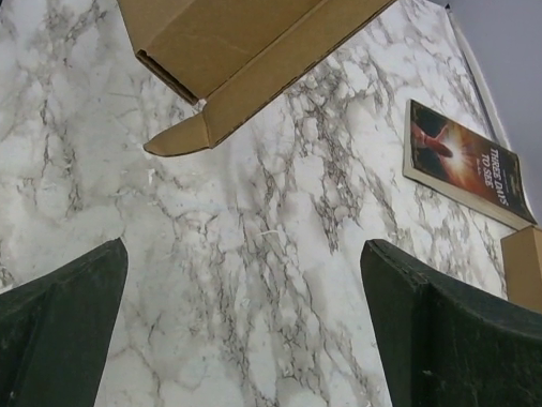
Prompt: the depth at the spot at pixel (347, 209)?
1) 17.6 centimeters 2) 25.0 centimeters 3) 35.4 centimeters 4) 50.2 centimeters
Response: 4

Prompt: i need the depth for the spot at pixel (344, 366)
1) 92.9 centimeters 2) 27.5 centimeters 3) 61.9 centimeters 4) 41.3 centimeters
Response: 4

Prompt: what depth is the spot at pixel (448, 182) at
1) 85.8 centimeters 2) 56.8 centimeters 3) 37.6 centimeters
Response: 2

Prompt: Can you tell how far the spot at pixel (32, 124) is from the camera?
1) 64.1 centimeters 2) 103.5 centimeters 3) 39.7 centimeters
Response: 3

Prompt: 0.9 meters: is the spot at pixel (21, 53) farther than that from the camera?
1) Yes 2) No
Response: 2

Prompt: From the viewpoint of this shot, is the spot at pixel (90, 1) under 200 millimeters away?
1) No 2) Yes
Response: 1

